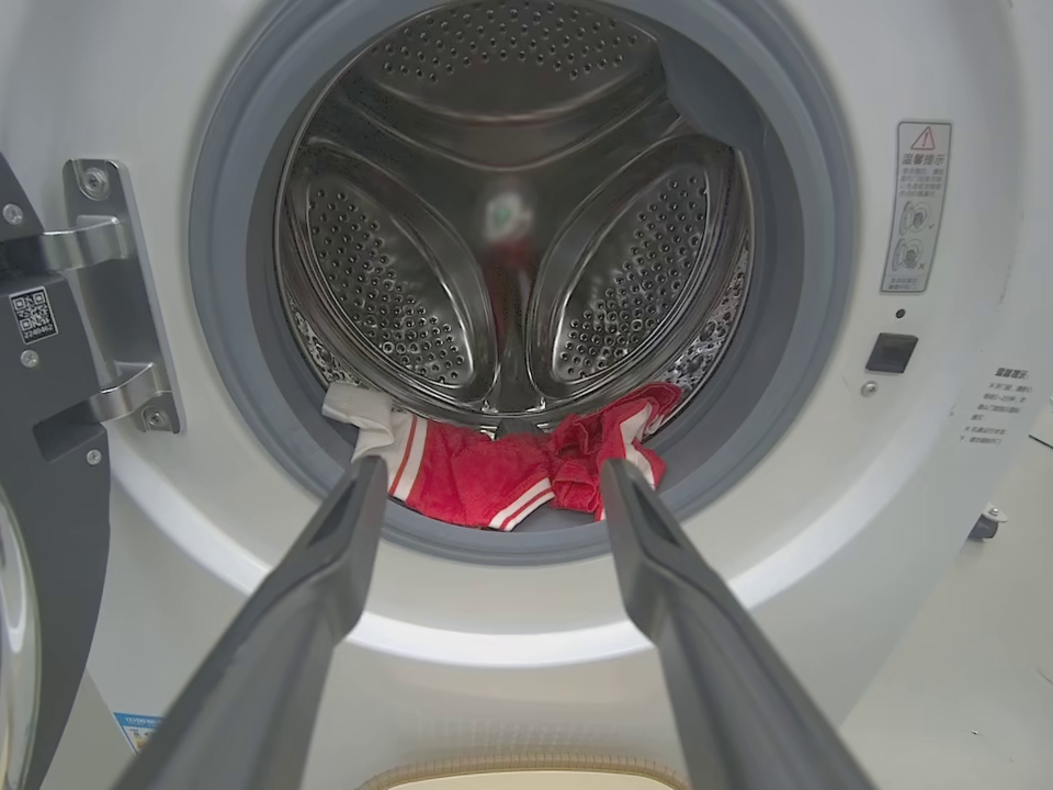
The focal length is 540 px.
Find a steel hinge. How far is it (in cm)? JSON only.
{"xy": [109, 297], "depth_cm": 25.6}
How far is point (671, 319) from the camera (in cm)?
63.5
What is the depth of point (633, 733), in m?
0.44
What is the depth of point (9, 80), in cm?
20.4
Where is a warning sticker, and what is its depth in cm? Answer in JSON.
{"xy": [916, 205], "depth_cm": 24.3}
